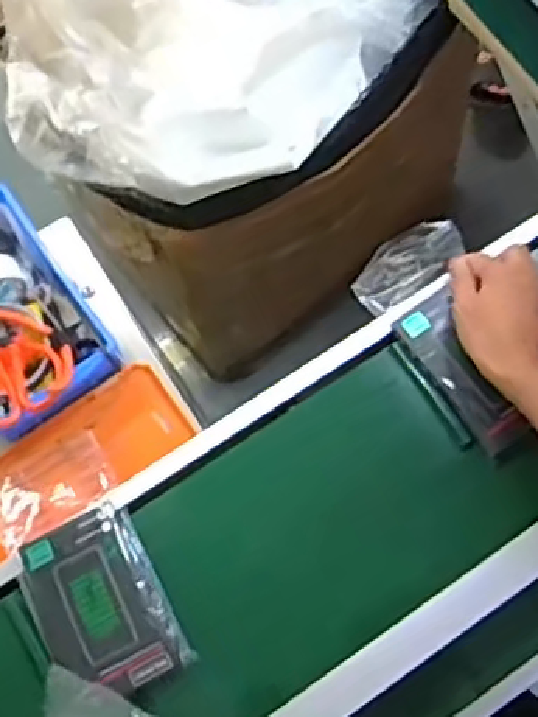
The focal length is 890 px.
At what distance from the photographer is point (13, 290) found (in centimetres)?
81.0

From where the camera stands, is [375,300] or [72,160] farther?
[72,160]

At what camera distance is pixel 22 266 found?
2.682 feet

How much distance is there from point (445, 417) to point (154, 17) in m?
0.62

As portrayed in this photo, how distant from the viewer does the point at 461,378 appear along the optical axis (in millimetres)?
691

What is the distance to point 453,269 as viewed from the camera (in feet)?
2.33

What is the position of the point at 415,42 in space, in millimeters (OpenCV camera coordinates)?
(163, -350, 976)

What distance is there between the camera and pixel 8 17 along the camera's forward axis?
1.09 metres

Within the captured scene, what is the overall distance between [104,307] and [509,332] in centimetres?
38.3

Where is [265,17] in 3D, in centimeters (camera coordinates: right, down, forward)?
(-0.4, -41.3, 108.0)

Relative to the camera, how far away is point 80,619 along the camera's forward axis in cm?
66.5

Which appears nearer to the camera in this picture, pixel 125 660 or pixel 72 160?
pixel 125 660

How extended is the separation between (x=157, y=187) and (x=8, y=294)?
28.6 cm

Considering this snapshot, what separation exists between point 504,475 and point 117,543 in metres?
0.30

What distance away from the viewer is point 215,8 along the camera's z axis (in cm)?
105.5

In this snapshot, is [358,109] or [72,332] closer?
[72,332]

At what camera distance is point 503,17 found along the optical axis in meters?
0.88

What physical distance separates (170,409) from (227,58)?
0.49 meters

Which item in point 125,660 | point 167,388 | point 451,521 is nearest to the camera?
point 125,660

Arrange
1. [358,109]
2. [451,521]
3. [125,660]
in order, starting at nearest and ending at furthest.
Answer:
[125,660] < [451,521] < [358,109]

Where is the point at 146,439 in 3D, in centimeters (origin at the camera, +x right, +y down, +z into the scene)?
(-10.7, 7.1, 80.0)

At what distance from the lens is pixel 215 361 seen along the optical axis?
1.49 m

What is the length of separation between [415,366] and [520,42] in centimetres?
39.2
